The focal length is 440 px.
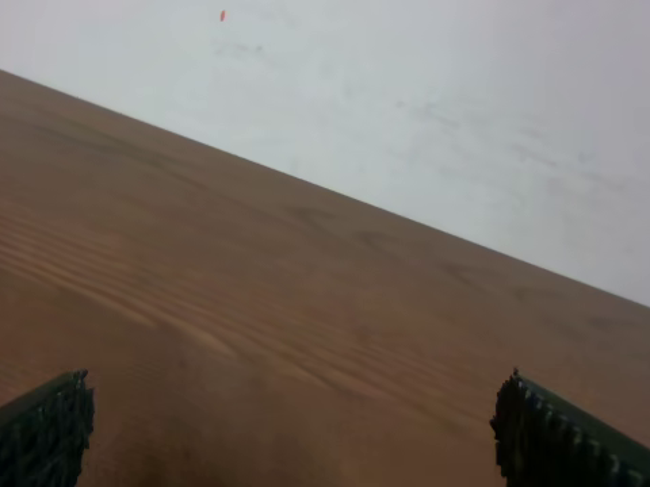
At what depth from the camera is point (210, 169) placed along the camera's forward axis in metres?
0.552

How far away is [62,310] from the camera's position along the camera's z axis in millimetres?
294

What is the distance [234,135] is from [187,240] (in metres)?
0.243

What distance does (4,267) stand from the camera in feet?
1.006

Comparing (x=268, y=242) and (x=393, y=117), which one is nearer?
(x=268, y=242)

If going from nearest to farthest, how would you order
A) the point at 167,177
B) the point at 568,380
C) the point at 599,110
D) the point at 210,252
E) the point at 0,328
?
the point at 0,328 < the point at 210,252 < the point at 568,380 < the point at 167,177 < the point at 599,110

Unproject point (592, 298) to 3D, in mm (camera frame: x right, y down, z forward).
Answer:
(368, 76, 626)

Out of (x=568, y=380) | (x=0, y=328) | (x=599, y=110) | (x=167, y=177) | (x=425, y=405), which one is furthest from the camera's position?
(x=599, y=110)

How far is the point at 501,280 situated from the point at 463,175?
0.148m

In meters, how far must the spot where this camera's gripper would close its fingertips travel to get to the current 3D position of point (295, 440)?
0.205

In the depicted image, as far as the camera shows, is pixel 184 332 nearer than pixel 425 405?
Yes

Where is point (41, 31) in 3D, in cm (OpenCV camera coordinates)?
(-38.0, -28.4, 56.2)

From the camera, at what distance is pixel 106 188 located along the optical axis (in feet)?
1.431

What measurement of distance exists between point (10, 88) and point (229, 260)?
0.418 metres

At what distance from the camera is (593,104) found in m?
0.549

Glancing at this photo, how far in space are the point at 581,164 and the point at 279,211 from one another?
39.4 cm

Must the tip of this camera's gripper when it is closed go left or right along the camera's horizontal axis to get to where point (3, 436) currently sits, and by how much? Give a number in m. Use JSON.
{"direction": "left", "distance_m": 0.046}

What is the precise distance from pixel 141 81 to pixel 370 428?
0.525 meters

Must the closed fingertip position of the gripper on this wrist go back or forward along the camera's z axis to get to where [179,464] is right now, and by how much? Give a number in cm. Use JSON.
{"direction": "forward", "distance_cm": 14.3}

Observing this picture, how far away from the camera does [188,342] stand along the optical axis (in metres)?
0.311

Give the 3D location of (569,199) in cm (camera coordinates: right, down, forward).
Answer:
(32.6, -5.9, 60.8)

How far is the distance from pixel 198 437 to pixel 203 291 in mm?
132

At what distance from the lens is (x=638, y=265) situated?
0.646 metres

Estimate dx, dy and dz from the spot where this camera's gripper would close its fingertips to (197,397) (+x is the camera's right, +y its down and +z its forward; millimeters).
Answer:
(-76, 65, 183)

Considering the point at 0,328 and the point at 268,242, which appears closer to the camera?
the point at 0,328

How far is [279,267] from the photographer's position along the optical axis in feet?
1.407

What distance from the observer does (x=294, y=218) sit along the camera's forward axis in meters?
0.521
